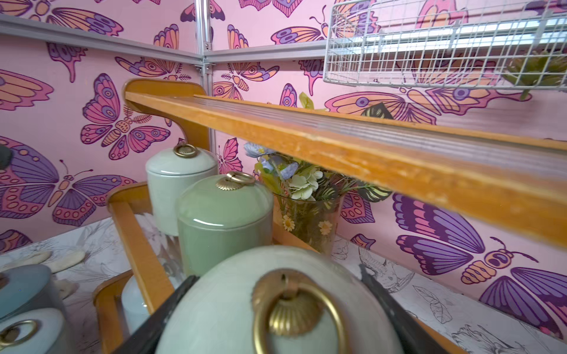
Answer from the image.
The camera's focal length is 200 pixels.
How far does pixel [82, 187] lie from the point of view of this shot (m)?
0.516m
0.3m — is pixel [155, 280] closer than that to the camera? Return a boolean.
true
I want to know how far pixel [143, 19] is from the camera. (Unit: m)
0.535m
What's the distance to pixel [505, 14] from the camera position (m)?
0.294m
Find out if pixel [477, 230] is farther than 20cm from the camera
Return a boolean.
true
